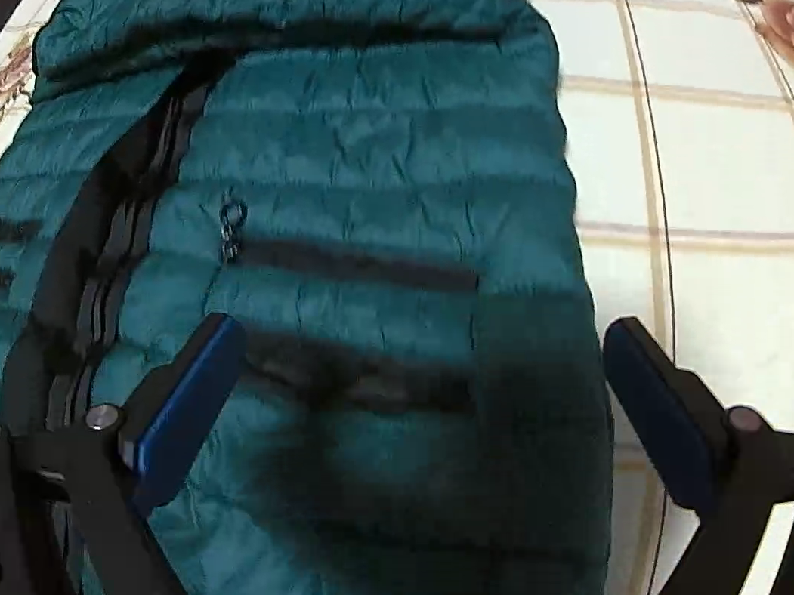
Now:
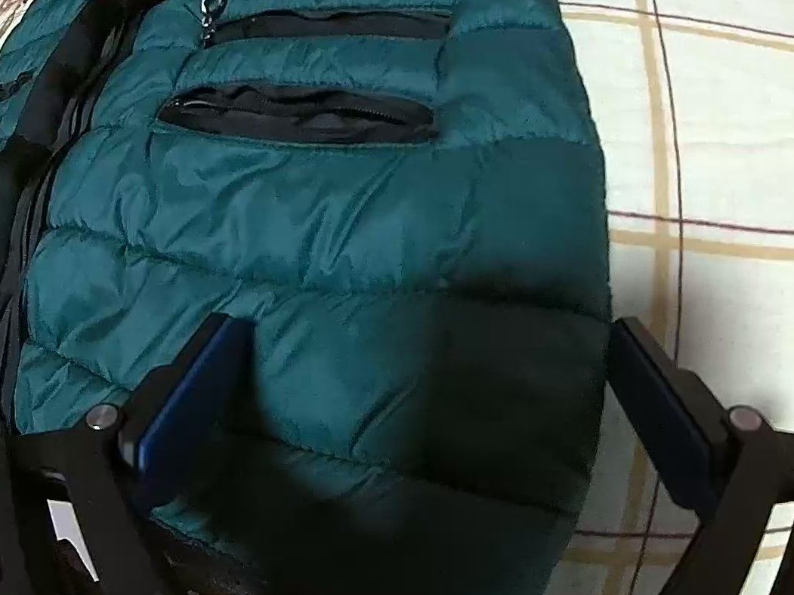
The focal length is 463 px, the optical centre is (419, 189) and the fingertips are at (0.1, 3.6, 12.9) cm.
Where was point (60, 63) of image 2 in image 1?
[75, 244]
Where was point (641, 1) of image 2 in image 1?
[653, 218]
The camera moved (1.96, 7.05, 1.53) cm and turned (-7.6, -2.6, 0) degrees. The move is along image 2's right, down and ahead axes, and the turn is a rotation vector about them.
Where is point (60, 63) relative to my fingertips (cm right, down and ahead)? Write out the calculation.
Same point in image 1: (75, 244)
Lens distortion: too large to triangulate
Depth by eye ~ 19.2 cm
Right of the camera ~ -19.9 cm
Down from the camera ~ -7.0 cm
Offset = (right, down, depth) - fingertips = (-19.9, -7.0, 19.2) - (0.1, 3.6, 12.9) = (-20.0, -10.6, 6.3) cm
Between the fingers? no
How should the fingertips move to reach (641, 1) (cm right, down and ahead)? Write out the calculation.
Same point in image 1: (653, 218)
Lens distortion: too large to triangulate
Depth by eye ~ 17.6 cm
Right of the camera ~ 9.8 cm
Down from the camera ~ -8.3 cm
Offset = (right, down, depth) - fingertips = (9.8, -8.3, 17.6) - (0.1, 3.6, 12.9) = (9.7, -11.9, 4.7) cm
Between the fingers? no
